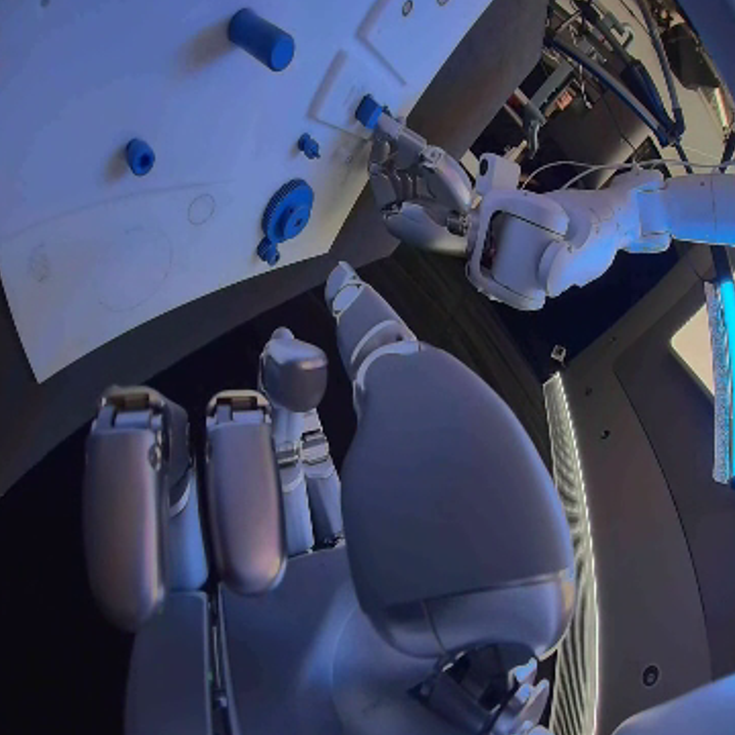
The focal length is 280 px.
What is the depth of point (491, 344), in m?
1.973
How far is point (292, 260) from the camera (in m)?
0.361
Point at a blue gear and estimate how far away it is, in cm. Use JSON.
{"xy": [284, 217], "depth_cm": 24.9}
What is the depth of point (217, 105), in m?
0.123
